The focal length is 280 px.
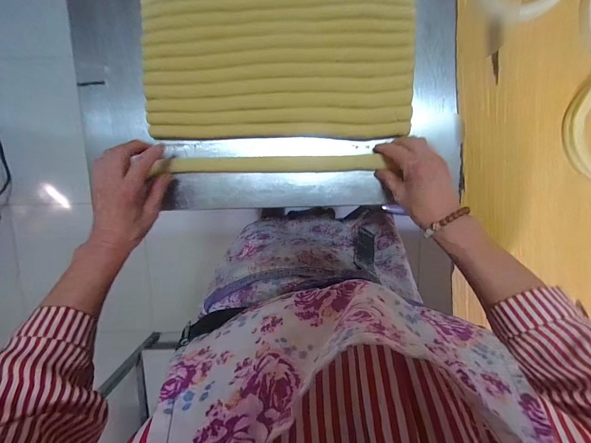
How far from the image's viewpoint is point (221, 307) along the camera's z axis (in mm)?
346

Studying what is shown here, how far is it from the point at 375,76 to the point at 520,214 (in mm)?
296

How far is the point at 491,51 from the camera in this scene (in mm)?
390

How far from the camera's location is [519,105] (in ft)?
1.312

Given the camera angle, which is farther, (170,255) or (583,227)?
(170,255)

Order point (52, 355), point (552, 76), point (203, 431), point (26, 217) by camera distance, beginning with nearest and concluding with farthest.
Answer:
point (203, 431) → point (52, 355) → point (552, 76) → point (26, 217)

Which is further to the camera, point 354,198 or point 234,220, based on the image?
point 234,220

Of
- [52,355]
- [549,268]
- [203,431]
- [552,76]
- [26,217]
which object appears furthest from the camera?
[26,217]

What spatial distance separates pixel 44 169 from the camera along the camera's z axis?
4.571ft

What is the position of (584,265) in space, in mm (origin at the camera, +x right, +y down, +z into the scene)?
(445, 68, 435)

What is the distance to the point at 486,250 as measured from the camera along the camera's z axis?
0.318 m

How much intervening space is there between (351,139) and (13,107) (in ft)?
5.542

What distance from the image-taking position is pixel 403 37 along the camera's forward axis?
1.237ft

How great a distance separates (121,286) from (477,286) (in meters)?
1.328

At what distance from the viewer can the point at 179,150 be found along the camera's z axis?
420mm

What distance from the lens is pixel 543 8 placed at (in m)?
0.378

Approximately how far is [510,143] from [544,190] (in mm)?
88

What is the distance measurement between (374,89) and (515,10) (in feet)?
0.681

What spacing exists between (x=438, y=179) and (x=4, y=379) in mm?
468

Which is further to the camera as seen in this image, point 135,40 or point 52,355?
point 135,40

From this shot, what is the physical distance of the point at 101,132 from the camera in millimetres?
426

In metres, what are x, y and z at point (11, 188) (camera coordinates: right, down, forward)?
(-1.349, -0.158, 1.345)

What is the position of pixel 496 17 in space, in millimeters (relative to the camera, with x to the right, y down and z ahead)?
(271, -276, 381)
